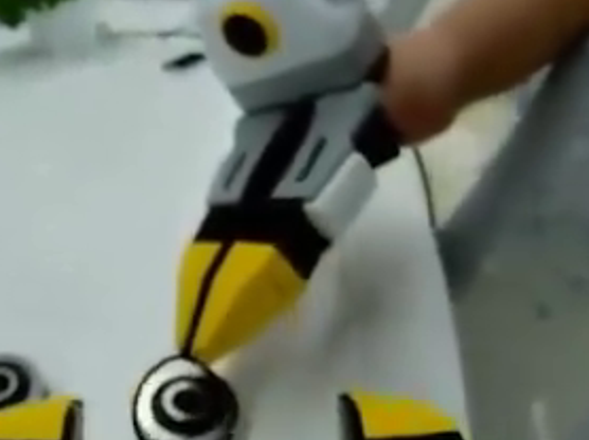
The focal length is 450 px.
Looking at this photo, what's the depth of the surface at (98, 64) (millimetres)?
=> approximately 672 mm
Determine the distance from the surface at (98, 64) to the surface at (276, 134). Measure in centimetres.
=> approximately 59.9 cm
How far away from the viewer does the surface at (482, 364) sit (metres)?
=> approximately 0.246 m
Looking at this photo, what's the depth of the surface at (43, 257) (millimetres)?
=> approximately 252 mm
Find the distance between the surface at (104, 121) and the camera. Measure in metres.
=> approximately 0.452 m
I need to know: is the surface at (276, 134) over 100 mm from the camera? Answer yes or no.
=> yes
